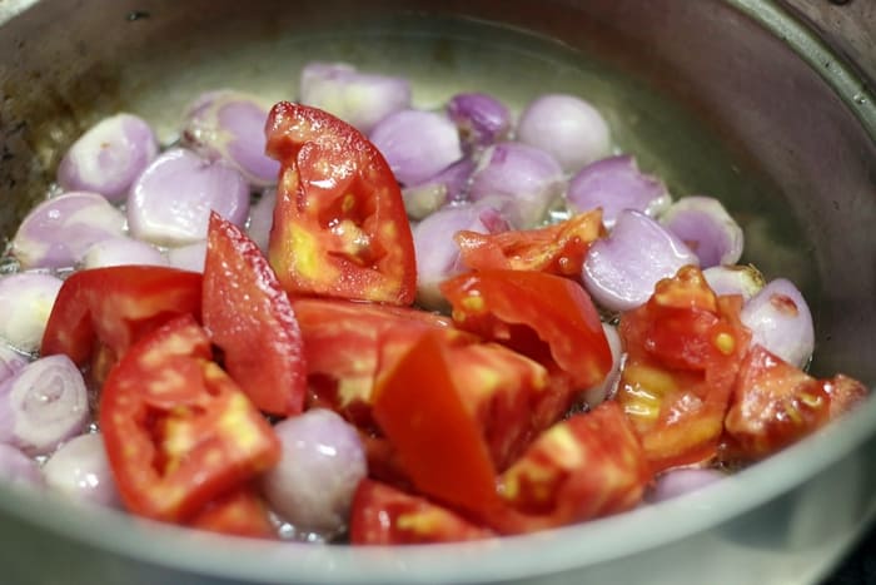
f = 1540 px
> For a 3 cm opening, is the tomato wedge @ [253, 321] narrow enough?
yes
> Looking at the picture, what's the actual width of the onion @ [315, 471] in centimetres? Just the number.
2.5
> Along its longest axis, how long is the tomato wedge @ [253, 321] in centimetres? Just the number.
4.7
